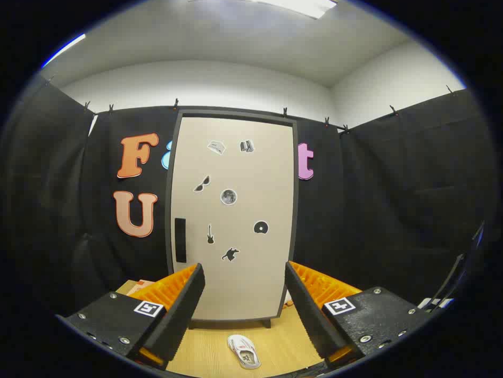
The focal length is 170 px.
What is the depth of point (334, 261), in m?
1.186
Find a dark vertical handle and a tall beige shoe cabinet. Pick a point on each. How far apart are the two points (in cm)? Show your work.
Dark vertical handle: pixel (181, 240), depth ≈ 44.0 cm
Tall beige shoe cabinet: pixel (232, 218), depth ≈ 46.8 cm
Offset across the image ≈ 15.6 cm
Depth offset = 46.8 - 44.0 = 2.8 cm
Total distance = √(offset across the image² + depth offset²) = √(15.6² + 2.8²) = 15.8 cm
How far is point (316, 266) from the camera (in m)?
1.180
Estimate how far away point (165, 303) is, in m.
0.081
